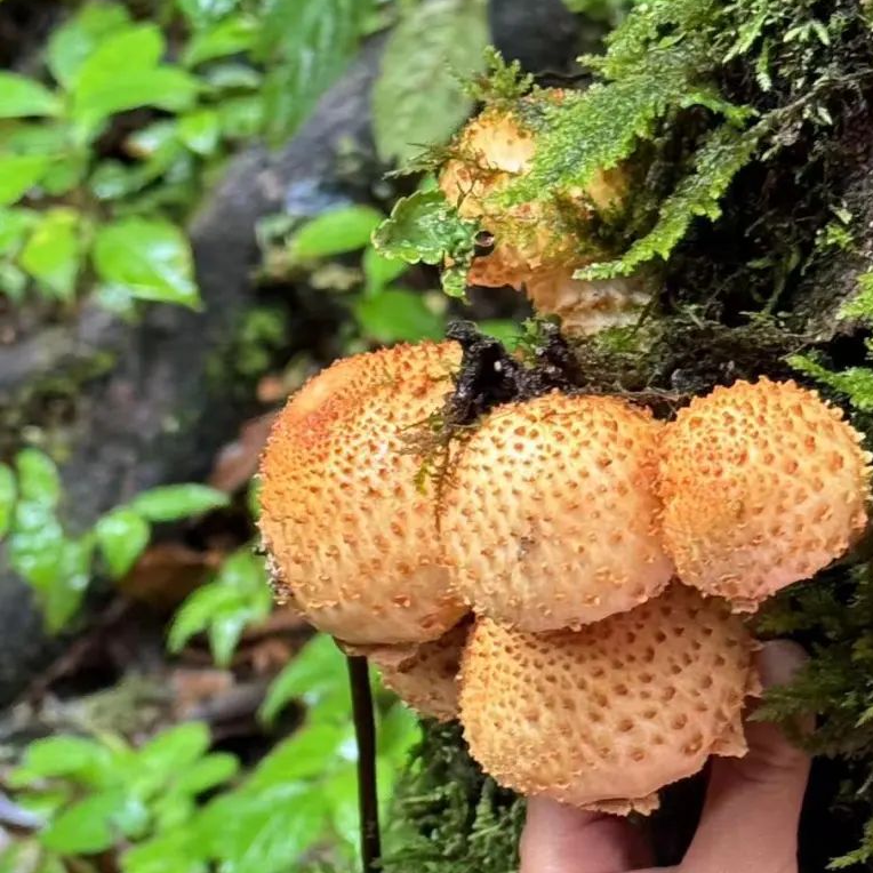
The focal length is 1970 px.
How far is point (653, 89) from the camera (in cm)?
46.5
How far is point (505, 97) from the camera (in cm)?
48.6
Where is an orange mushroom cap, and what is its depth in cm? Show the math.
Position in the image: (361, 496)
Opposite edges: (358, 648), (367, 355)
Span in the image = sqrt((367 - 358)^2 + (648 - 355)^2) = 293 px
Actual span: about 6.5 cm
Depth = focal length * actual span / span in the image = 1970 * 6.5 / 293 = 43.7 cm
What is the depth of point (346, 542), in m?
0.43
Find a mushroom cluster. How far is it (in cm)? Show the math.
Position in the image: (558, 559)
Opposite edges: (262, 520), (834, 559)
Span in the image = sqrt((834 - 262)^2 + (559 - 520)^2) = 573 px
Actual span: about 12.3 cm
Depth = focal length * actual span / span in the image = 1970 * 12.3 / 573 = 42.3 cm
